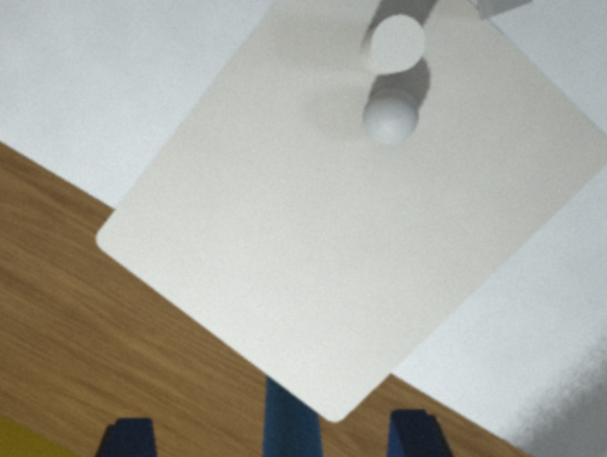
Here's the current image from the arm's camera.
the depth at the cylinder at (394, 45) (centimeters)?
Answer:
I'd say 34.7 cm.
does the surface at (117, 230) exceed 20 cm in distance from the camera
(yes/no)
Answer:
Yes
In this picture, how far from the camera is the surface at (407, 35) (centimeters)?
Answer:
Depth: 34.6 cm.
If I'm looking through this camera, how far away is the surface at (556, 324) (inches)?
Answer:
18.4 in or so.
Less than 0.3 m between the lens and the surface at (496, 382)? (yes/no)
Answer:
No
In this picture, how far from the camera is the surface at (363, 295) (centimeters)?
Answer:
The camera is 45.1 cm from the surface at (363, 295).
